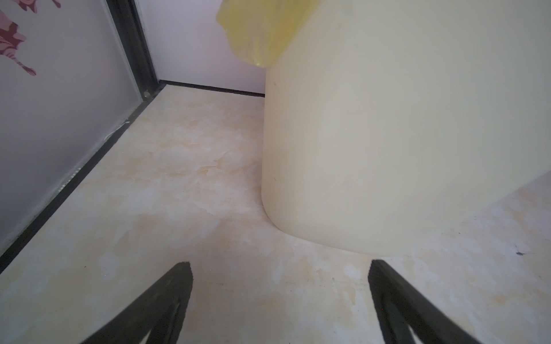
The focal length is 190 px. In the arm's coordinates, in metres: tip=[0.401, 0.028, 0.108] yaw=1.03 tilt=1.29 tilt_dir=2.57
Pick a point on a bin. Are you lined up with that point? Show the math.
Bin: at (388, 134)
Spot straight below the gripper: (261, 322)
Offset right in the picture ≈ 0.054 m
Offset up in the picture ≈ 0.052 m
Picture right, in the arm's axes = (cos(yaw), sin(yaw)) = (cos(1.03), sin(1.03)) = (0.515, 0.857)
Picture up, in the arm's axes = (-sin(yaw), cos(yaw)) = (-0.857, 0.515)
Move = offset right × picture right + offset up × picture up = 0.054 × (0.515, 0.857) + 0.052 × (-0.857, 0.515) = (-0.017, 0.073) m
Target = tip + move = (0.401, 0.028) + (-0.017, 0.073) = (0.384, 0.101) m
Distance to move = √((-0.017)² + 0.073²) = 0.075 m
Lined up (within 0.02 m)? 0.075 ≥ 0.02, so no
